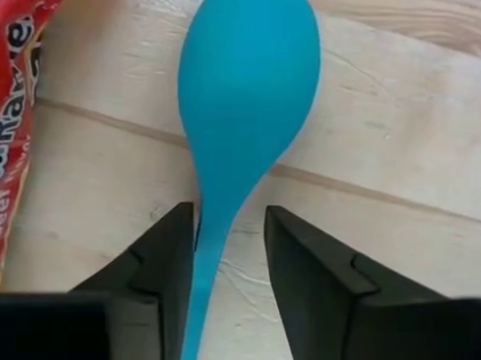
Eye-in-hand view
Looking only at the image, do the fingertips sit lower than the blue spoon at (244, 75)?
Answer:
yes
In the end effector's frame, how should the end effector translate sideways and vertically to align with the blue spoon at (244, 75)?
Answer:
right 0.3 centimetres and up 4.1 centimetres
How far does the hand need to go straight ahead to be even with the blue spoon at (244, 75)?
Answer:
0.6 centimetres
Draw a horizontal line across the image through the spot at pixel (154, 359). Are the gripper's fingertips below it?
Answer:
no
